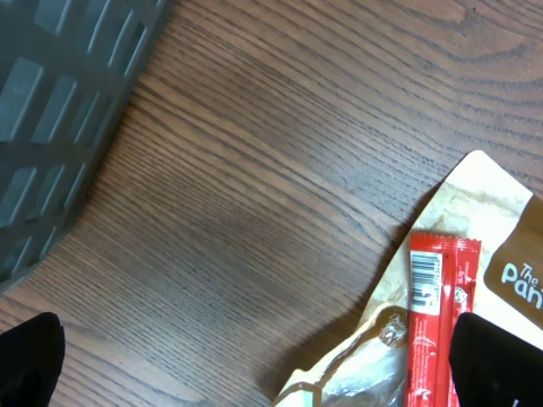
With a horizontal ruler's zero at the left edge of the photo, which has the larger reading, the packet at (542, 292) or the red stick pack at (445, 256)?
The packet.

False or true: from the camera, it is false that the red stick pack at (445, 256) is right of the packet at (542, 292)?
True.

